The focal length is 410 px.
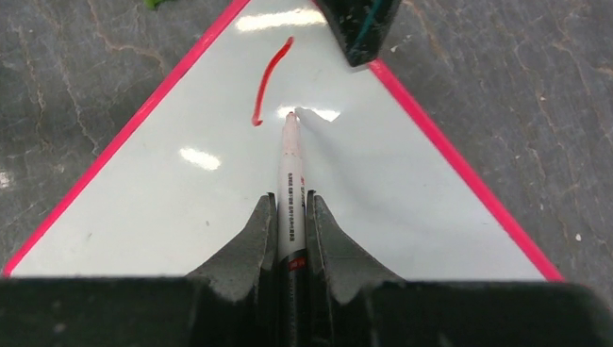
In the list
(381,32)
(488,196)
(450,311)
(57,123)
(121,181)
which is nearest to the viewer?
(450,311)

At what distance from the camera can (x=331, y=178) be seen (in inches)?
7.54

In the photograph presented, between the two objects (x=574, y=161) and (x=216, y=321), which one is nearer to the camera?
(x=216, y=321)

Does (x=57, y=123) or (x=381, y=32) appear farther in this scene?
(x=57, y=123)

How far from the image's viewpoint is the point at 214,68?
7.61 inches

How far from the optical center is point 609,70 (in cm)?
49.2

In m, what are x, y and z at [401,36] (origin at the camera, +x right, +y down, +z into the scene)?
(0.100, -0.145, 0.427)

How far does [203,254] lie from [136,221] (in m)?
0.05

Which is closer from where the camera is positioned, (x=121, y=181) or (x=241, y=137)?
(x=241, y=137)

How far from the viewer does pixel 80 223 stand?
9.86 inches

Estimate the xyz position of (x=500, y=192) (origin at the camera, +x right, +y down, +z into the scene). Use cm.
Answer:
(20.4, 2.0, 43.4)

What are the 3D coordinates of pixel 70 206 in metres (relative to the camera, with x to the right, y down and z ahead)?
(-0.147, 0.020, 0.251)

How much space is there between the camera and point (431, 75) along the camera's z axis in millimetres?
430

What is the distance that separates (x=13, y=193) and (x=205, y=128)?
0.22m

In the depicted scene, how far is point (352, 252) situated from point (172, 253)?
0.17 meters

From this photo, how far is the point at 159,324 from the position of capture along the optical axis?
0.102ft

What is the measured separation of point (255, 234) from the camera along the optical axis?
99 millimetres

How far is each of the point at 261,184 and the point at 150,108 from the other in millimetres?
72

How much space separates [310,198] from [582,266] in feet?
1.46

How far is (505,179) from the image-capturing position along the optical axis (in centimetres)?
43.7

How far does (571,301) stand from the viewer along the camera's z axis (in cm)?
3.4

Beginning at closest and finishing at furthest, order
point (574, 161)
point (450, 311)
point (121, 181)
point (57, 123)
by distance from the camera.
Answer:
point (450, 311) < point (121, 181) < point (57, 123) < point (574, 161)

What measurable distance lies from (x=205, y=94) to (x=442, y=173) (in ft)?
0.39
